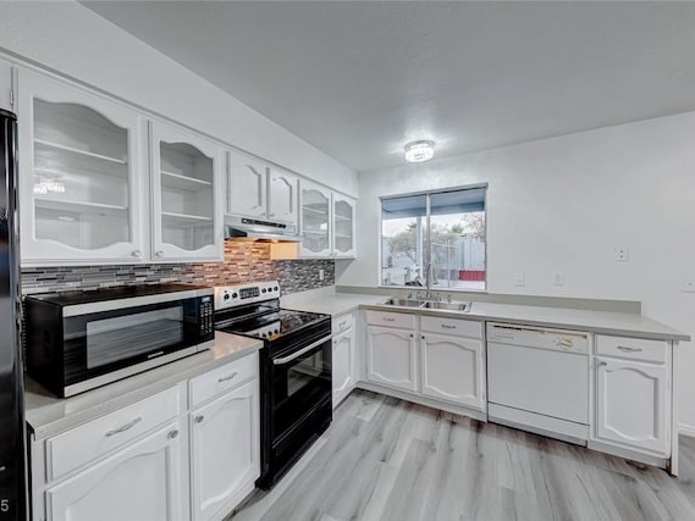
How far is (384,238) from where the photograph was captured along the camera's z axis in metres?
3.54

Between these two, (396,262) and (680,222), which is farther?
(396,262)

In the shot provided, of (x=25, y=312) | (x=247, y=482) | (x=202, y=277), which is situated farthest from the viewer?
(x=202, y=277)

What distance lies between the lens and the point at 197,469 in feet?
4.24

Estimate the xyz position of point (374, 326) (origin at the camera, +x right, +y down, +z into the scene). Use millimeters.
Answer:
(245, 630, 2834)

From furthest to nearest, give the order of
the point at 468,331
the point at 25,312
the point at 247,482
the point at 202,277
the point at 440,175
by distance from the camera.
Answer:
the point at 440,175 > the point at 468,331 > the point at 202,277 > the point at 247,482 > the point at 25,312

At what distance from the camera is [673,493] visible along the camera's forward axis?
1778mm

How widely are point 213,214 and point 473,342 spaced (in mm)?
2138

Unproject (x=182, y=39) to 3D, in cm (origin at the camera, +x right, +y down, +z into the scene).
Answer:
(-77, -102, 132)

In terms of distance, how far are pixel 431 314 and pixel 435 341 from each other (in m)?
0.23

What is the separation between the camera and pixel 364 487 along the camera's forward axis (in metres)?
1.75

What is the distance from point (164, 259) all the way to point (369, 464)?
1778mm

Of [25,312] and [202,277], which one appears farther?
[202,277]

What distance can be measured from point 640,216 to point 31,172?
3.65m

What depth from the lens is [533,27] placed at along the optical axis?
1346 millimetres

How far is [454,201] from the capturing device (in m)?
3.15

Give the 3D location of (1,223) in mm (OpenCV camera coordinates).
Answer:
(-871, -92, 692)

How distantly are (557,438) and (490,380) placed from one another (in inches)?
21.7

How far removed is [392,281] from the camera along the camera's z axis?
3480 mm

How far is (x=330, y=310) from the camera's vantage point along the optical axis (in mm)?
2542

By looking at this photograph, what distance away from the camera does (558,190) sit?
264 cm

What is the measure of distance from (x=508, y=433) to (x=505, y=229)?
5.60 feet

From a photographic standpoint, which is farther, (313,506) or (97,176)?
(313,506)
